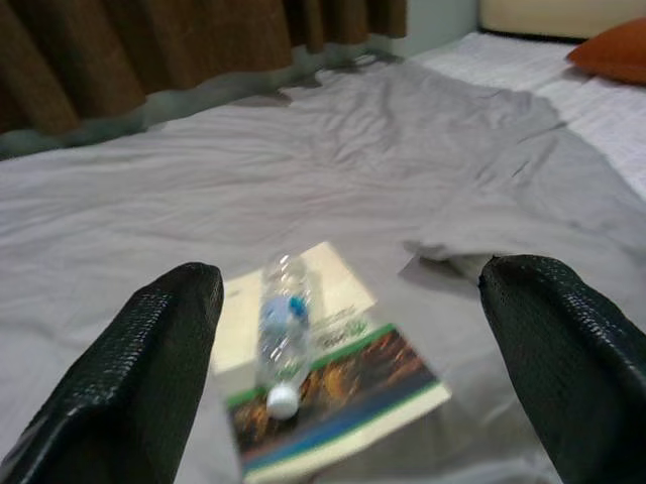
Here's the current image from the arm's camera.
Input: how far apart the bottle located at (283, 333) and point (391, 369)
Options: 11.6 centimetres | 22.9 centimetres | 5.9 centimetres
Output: 11.6 centimetres
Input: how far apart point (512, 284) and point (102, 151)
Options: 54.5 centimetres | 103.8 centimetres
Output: 103.8 centimetres
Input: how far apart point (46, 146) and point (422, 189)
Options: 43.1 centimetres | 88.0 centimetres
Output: 88.0 centimetres
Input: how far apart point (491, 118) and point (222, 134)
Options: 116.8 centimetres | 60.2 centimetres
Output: 60.2 centimetres
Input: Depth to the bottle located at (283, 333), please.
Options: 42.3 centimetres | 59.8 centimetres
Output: 42.3 centimetres
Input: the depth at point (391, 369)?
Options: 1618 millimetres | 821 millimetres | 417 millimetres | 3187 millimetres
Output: 417 millimetres
